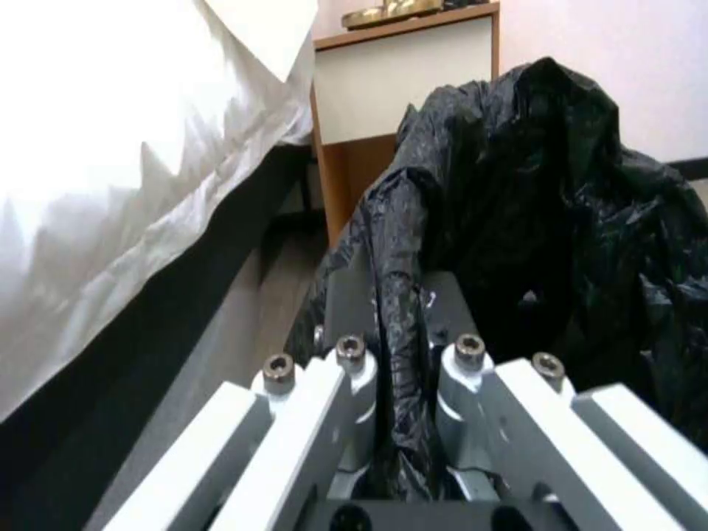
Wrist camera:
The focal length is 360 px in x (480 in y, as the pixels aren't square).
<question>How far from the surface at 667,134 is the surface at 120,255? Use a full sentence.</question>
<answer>The estimated distance from the surface at 667,134 to the surface at 120,255 is 1.330m.</answer>
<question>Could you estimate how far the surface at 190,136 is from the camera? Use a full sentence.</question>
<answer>From where the picture was taken, the surface at 190,136 is about 0.373m away.</answer>
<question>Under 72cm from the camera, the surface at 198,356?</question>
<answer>yes</answer>
